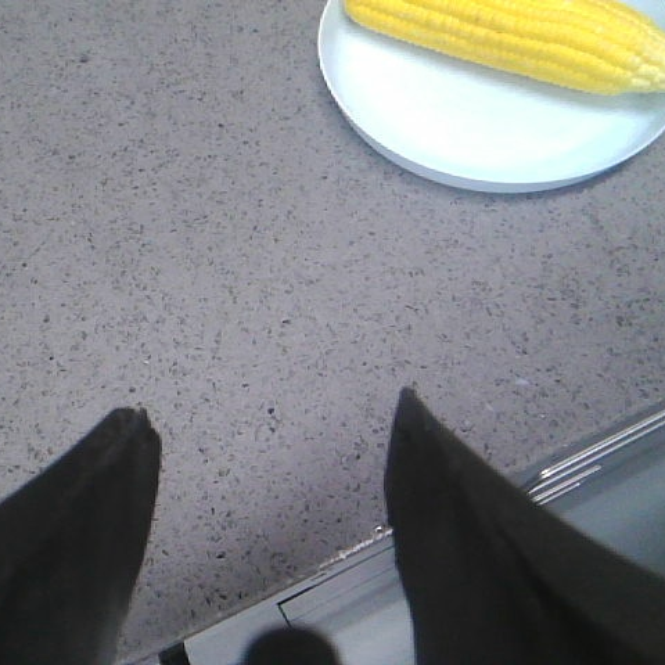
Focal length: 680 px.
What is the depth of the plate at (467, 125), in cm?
31.6
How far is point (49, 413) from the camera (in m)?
0.29
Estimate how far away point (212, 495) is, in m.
0.27
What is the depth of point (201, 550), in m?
0.26
